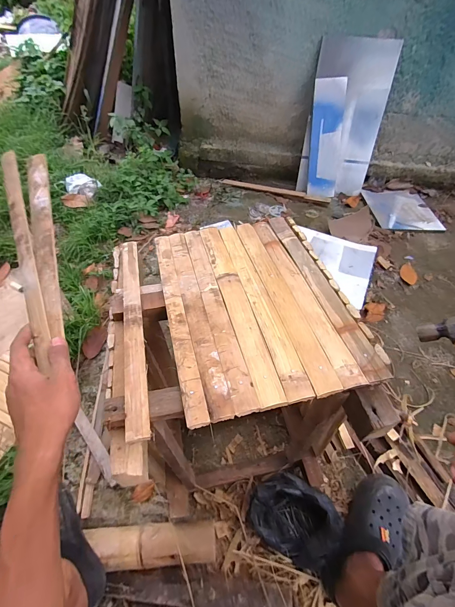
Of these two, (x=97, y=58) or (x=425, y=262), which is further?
(x=97, y=58)

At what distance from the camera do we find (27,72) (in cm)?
199.8

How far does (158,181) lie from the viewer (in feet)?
4.904

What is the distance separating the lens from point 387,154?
5.079 feet

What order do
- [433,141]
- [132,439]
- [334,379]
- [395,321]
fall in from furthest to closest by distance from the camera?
1. [433,141]
2. [395,321]
3. [334,379]
4. [132,439]

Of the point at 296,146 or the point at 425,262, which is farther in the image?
the point at 296,146

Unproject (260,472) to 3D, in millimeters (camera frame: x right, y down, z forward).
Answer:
(82, 425, 738)

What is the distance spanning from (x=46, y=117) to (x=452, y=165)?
7.652 feet

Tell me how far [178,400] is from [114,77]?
6.674ft

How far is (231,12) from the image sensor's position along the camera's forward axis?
1234mm

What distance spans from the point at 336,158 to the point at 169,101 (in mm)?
1259

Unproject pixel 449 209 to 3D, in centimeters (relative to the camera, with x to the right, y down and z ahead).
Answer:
(110.2, -46.7, 145.9)

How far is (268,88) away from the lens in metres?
1.432

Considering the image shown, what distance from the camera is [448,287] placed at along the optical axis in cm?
117.3

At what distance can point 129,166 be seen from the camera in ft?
4.935

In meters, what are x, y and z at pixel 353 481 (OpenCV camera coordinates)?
(0.325, 0.460, 0.759)

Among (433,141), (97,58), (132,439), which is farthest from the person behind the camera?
(97,58)

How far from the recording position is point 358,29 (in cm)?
120.3

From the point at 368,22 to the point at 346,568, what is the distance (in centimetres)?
179.9

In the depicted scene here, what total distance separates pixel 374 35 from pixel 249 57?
52.2 cm

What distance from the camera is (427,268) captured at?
123.9 cm

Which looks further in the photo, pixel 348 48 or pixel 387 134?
pixel 387 134

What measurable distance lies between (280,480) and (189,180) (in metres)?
1.468
